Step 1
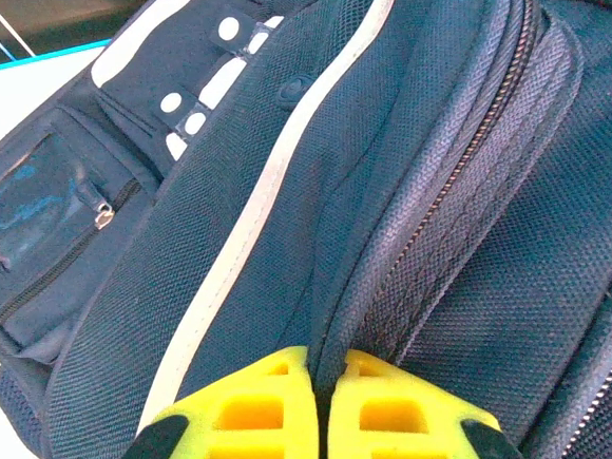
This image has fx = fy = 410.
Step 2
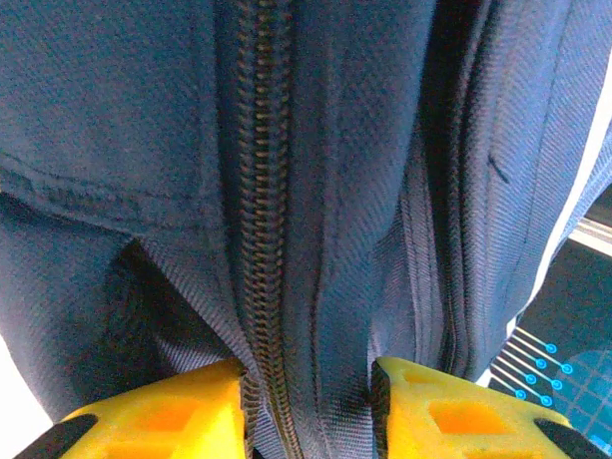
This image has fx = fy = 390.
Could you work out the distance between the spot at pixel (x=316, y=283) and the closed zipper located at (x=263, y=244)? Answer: 0.012 meters.
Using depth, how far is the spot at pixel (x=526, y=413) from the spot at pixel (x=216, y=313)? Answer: 0.057 meters.
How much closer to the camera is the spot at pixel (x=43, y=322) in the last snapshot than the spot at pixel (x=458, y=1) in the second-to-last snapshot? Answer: 0.022 meters.
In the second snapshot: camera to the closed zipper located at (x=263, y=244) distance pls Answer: 0.068 meters.
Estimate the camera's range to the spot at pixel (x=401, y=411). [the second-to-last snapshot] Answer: 0.070 meters.
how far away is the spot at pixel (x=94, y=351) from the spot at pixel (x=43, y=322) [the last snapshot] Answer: 0.010 meters.
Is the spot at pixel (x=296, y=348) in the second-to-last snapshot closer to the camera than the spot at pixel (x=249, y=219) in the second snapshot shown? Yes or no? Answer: No.
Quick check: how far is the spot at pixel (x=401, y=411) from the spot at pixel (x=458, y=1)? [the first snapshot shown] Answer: 0.087 meters.
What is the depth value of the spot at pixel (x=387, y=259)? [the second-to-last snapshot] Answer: 0.079 meters.
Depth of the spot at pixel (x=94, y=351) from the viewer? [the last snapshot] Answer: 0.073 meters.
